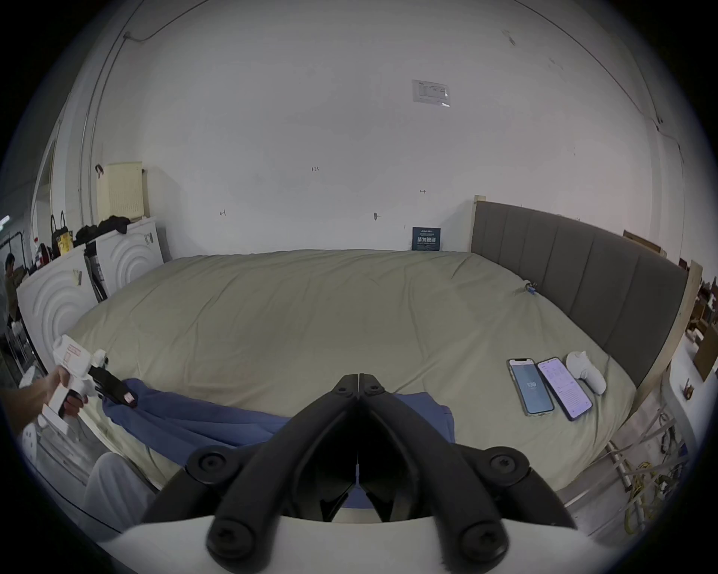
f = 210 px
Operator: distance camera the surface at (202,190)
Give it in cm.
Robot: About 107.7 centimetres
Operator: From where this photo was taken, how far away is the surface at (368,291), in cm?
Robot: About 66.8 centimetres
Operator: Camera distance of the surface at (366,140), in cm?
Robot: About 99.4 centimetres
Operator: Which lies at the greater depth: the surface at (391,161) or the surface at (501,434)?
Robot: The surface at (391,161)
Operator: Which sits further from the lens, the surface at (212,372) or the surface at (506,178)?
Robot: The surface at (506,178)
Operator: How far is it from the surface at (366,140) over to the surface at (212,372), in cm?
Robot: About 122.6 centimetres
